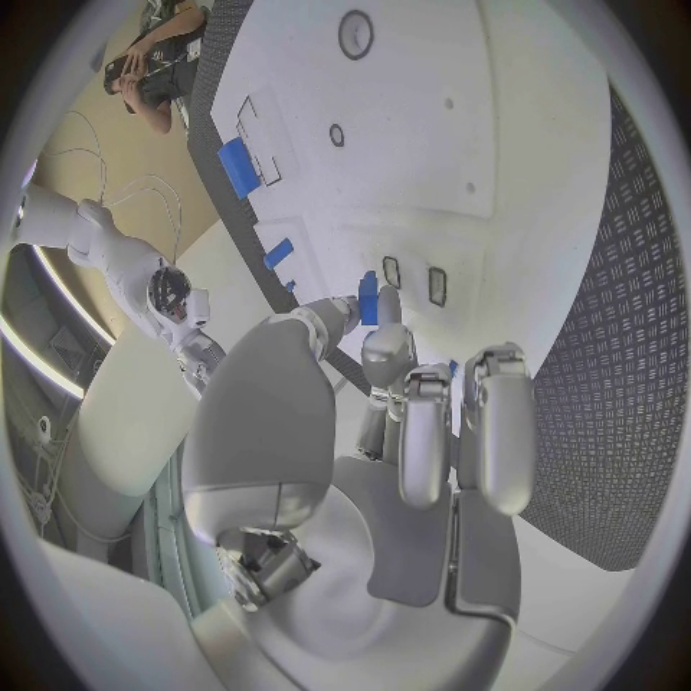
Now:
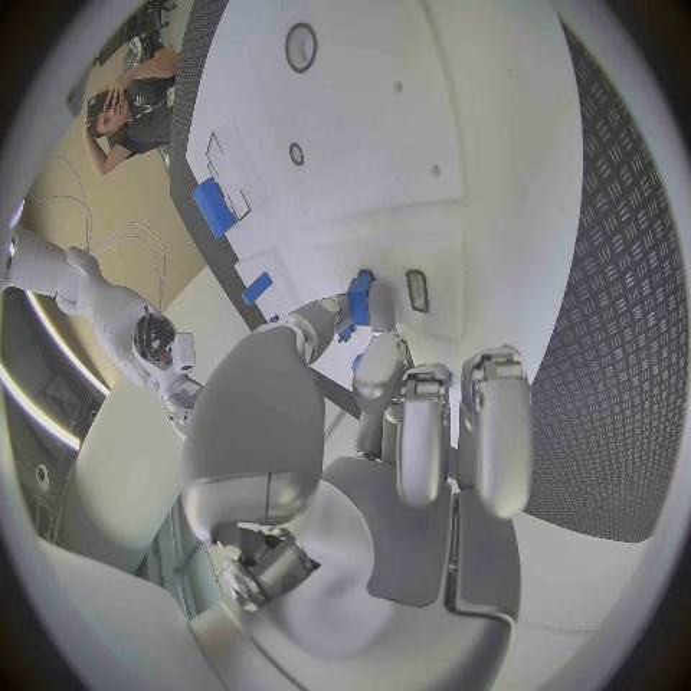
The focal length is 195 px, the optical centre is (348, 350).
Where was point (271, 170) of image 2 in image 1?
[306, 144]
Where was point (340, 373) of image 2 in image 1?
[351, 348]
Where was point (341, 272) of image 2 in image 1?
[367, 254]
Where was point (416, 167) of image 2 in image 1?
[453, 180]
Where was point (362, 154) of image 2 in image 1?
[403, 153]
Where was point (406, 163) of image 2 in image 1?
[444, 173]
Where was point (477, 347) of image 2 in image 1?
[480, 346]
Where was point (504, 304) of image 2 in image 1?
[513, 316]
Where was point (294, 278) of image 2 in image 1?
[316, 249]
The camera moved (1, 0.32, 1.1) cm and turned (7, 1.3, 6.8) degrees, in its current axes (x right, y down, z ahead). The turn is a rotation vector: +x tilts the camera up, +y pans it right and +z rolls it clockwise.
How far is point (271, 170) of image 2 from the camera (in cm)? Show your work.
Same point in image 1: (306, 144)
Lens distortion: too large to triangulate
Depth ≈ 11.9 cm
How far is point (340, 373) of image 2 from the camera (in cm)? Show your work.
Same point in image 1: (351, 348)
Lens distortion: small
With the camera's turn undone = (351, 348) rotated by (-7, -1.3, -6.8) degrees = (348, 372)
Disparity in x = 348 - 340 = 8 px, too small to triangulate
Depth ≈ 31.3 cm
